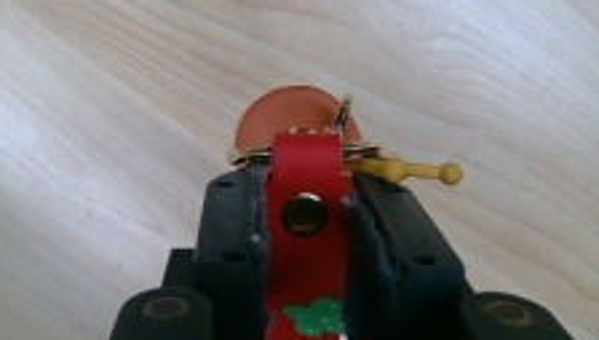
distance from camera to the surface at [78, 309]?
29.1 cm
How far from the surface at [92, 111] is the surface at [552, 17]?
22.9 cm
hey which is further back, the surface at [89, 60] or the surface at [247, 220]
The surface at [89, 60]
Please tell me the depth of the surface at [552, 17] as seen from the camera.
29.8 cm
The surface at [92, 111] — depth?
27.6 cm
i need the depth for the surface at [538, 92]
30.3 cm
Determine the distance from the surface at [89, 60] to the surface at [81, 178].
5.7 cm
